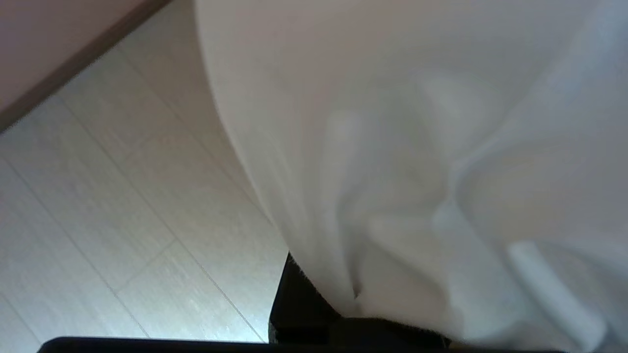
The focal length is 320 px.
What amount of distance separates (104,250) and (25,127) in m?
0.431

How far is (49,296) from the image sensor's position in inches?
32.84

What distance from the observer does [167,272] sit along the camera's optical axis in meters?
0.832

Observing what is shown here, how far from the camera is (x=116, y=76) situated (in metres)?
0.872

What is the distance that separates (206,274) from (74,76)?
66.3cm

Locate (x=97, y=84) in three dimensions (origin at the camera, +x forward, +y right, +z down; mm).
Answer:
(873, -598, -267)

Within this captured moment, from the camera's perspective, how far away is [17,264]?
2.782 ft

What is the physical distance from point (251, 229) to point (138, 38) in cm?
62.7

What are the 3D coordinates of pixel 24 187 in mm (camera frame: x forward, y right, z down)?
(877, -804, 19)

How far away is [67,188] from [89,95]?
0.861ft

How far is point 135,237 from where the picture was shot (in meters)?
0.850

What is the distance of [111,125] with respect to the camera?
88.4 centimetres

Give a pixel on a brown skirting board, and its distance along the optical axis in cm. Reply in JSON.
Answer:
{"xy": [73, 61], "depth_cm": 88.6}

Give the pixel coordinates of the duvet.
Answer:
(417, 147)

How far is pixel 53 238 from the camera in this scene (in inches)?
33.75

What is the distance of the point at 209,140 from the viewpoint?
2.908ft
